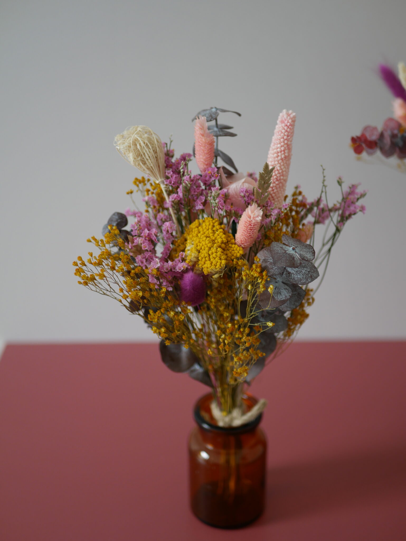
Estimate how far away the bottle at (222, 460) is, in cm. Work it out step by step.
Edge pixels: (211, 393), (211, 525)
Real size ≈ 11.3 cm
Size in pixels = 525 − 393 = 132 px
Focal length ≈ 780 px
Distance = focal length × real size ÷ size in pixels = 780 × 11.3 ÷ 132 = 66.8 cm
